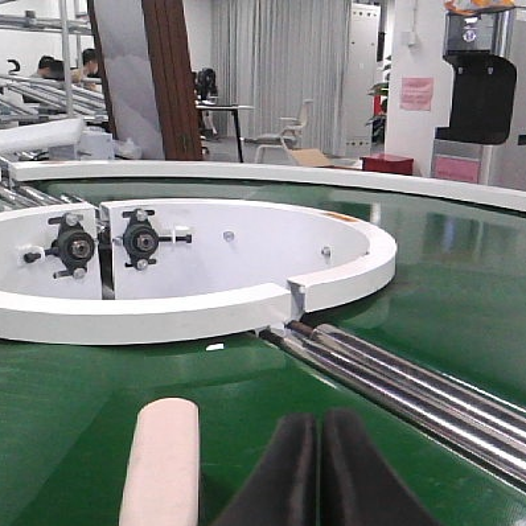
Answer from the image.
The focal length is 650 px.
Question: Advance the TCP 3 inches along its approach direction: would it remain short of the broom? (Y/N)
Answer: Y

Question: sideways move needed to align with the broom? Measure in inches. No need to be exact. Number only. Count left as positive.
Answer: +3

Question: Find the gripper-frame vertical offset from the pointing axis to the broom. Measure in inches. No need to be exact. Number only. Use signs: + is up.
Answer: -5

